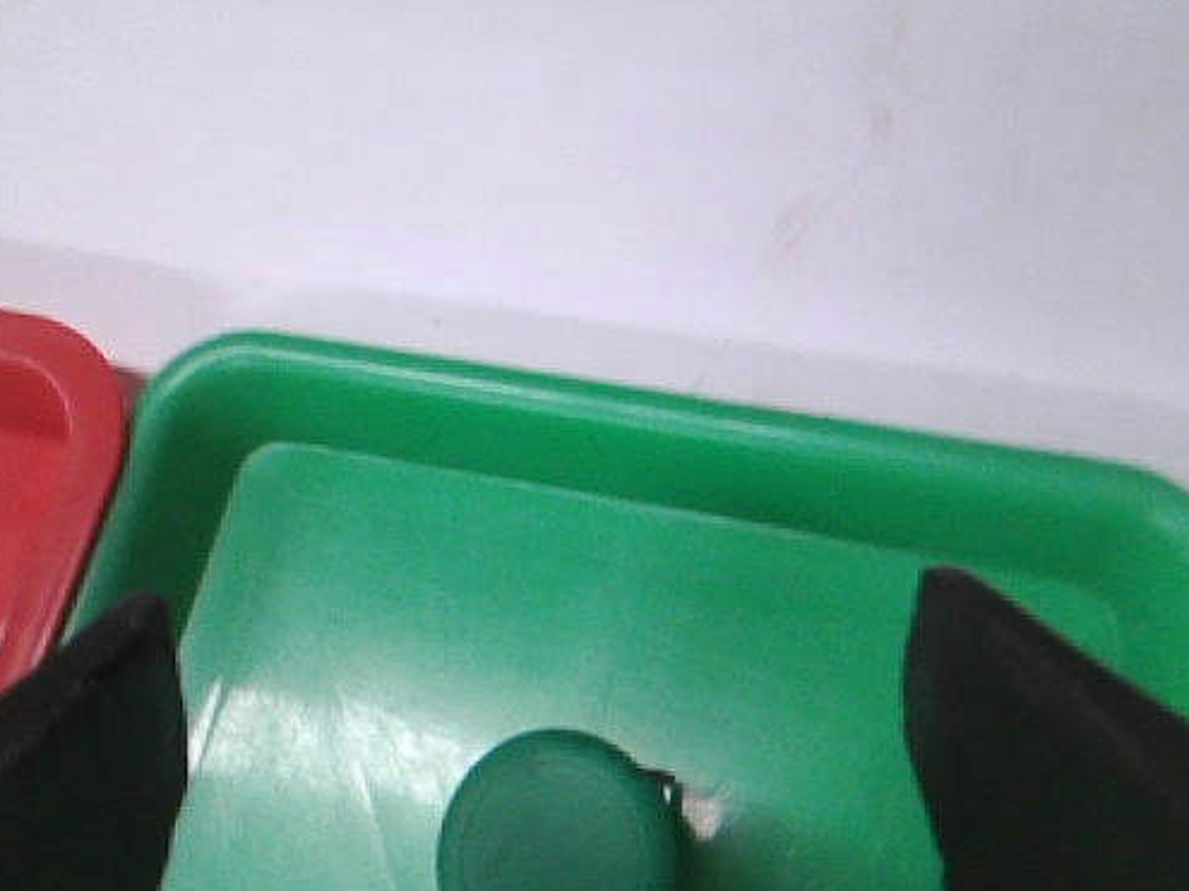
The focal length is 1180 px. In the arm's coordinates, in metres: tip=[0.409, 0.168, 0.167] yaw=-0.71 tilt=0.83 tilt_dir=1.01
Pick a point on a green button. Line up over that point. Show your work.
Green button: at (558, 839)
Spot straight below the gripper: (645, 774)
Offset right in the image ≈ -0.014 m
Offset up in the image ≈ -0.010 m
Image right, in the arm's axes = (cos(yaw), sin(yaw)) = (cos(-0.71), sin(-0.71)) = (0.758, -0.652)
Image up, in the arm's axes = (-sin(yaw), cos(yaw)) = (0.652, 0.758)
Move = offset right × image right + offset up × image up = -0.014 × (0.758, -0.652) + (-0.010) × (0.652, 0.758) = (-0.017, 0.002) m
Goal = tip + move = (0.409, 0.168) + (-0.017, 0.002) = (0.392, 0.170) m
Length of the move = √((-0.017)² + 0.002²) = 0.017 m
Lined up before moving (within 0.02 m)? 0.017 < 0.02, so yes
